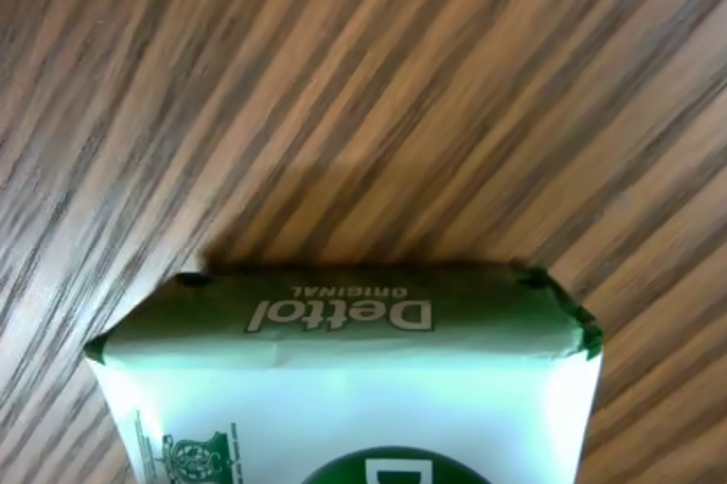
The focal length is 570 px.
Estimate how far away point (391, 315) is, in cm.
6.4
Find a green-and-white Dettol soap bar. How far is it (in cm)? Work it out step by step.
Position in the image: (349, 405)
Edges: (120, 433), (581, 433)
Size in the image = 581 - 120 = 461 px
Actual size ≈ 5.1 cm
Depth = focal length * actual size / size in the image = 570 * 5.1 / 461 = 6.3 cm
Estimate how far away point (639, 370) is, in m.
0.084
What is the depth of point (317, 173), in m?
0.077
